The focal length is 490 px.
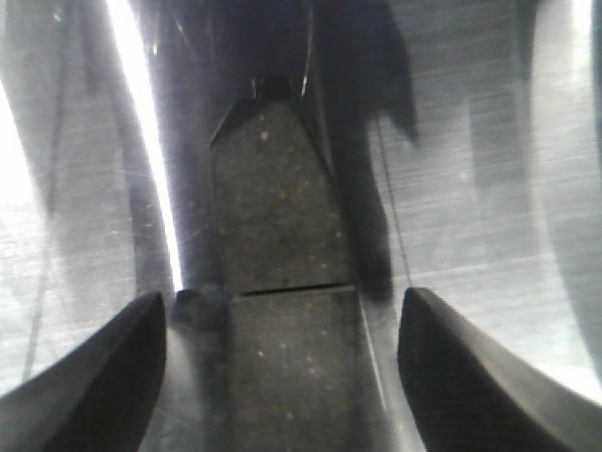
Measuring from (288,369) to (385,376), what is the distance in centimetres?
3.1

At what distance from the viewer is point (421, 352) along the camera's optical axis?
108 mm

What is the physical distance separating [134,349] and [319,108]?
8.0 centimetres

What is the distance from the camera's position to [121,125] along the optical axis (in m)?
0.14

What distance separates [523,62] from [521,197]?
0.127ft

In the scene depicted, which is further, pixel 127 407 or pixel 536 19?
pixel 536 19

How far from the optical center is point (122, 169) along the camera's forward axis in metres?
0.14

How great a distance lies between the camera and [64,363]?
0.275 ft

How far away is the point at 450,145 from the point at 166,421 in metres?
0.12

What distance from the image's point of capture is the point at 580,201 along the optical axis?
147 millimetres

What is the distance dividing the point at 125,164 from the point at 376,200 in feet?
0.24

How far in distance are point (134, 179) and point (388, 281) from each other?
0.259ft

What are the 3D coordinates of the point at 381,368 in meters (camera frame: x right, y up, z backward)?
(0.023, -0.041, -0.146)

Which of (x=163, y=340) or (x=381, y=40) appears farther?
(x=381, y=40)

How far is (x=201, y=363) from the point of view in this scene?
147 mm

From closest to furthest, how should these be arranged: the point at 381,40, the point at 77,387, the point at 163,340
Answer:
the point at 77,387 → the point at 163,340 → the point at 381,40

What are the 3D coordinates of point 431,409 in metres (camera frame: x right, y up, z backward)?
(0.027, -0.037, -0.104)

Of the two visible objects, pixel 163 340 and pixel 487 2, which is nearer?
pixel 163 340

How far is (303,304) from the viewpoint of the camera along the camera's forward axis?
0.437 feet

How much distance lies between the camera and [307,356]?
0.445ft

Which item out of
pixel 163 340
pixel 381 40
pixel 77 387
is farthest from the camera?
pixel 381 40

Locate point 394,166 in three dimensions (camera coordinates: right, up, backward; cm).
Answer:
(2.7, 1.7, -14.1)

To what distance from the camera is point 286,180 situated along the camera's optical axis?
130 mm
